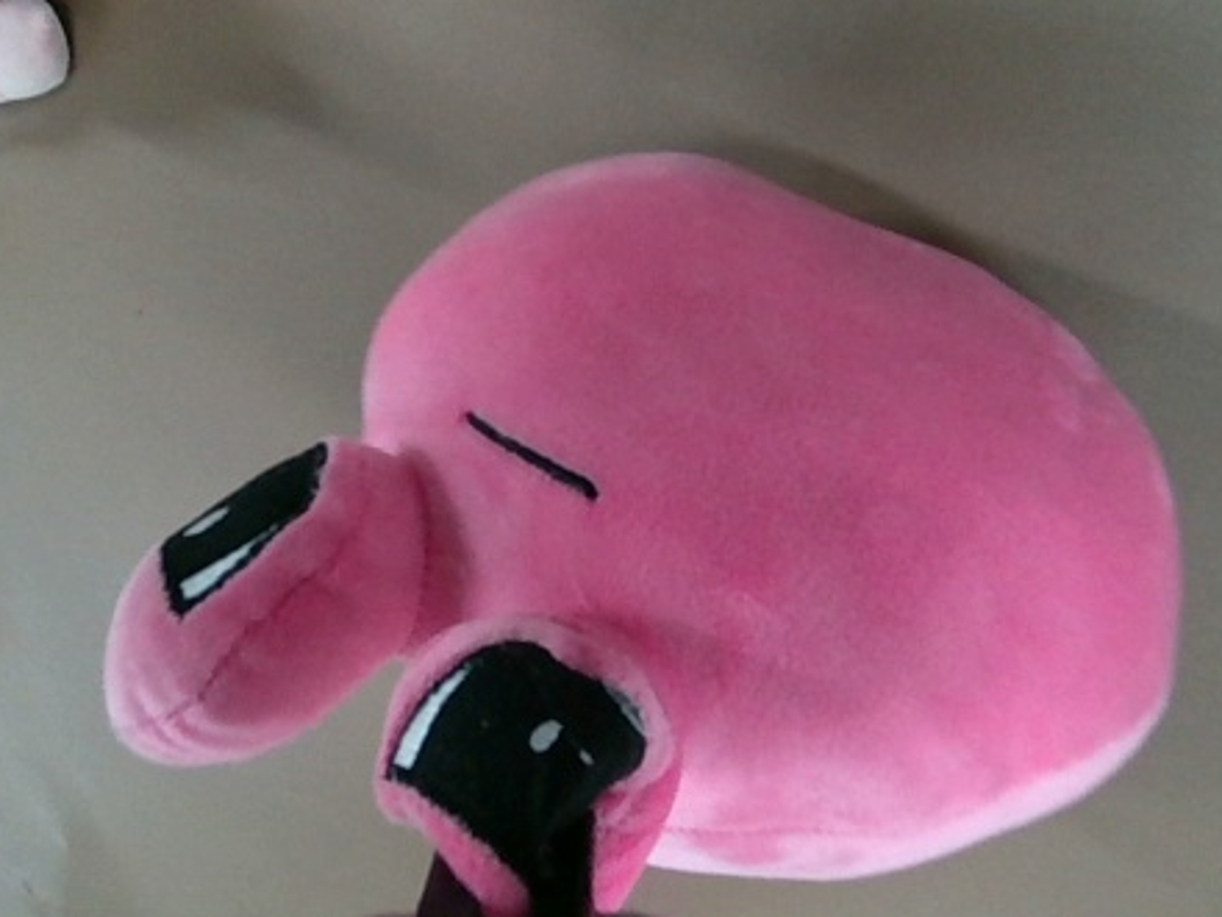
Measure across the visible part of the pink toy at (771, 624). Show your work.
Actual span ≈ 15.9 cm
Opposite edges: (365, 406), (1082, 792)
Apparent span = sqrt((1082 - 365)^2 + (792 - 406)^2) = 814 px
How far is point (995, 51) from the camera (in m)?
0.275
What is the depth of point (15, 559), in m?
0.574
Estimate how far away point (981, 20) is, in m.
0.274
